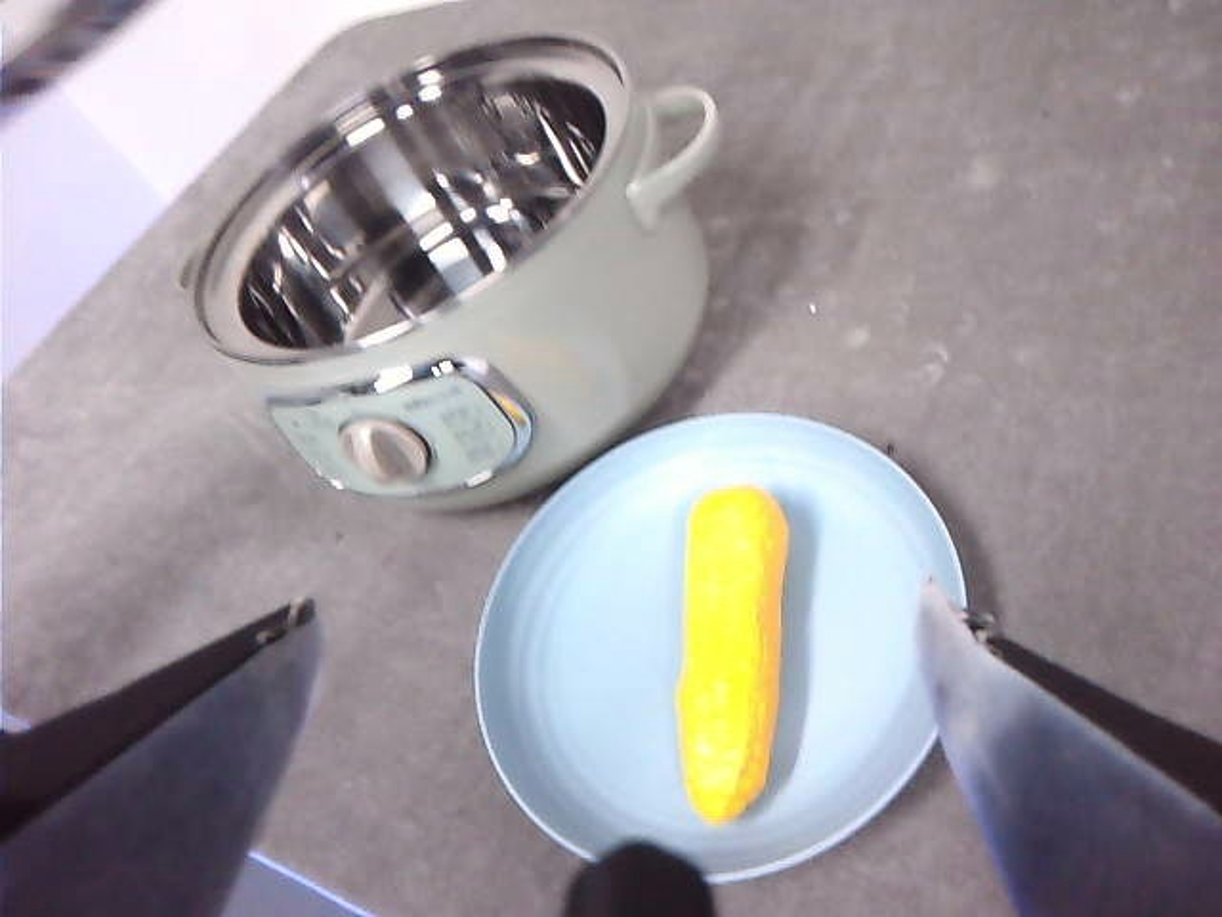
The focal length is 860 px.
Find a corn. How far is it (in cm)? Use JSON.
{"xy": [728, 696], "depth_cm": 30.9}
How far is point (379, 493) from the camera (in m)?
0.401
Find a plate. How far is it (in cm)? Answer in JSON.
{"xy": [579, 648], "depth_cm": 37.7}
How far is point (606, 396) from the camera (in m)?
0.397
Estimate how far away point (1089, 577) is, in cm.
32.1
